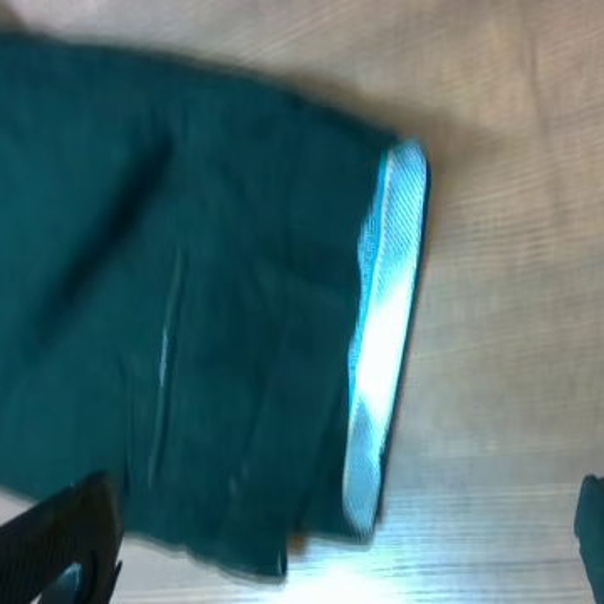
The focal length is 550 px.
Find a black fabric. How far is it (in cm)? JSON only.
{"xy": [99, 200], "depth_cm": 29.8}
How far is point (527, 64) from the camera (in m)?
0.218
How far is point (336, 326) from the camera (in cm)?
25.4
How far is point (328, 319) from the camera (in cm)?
25.5
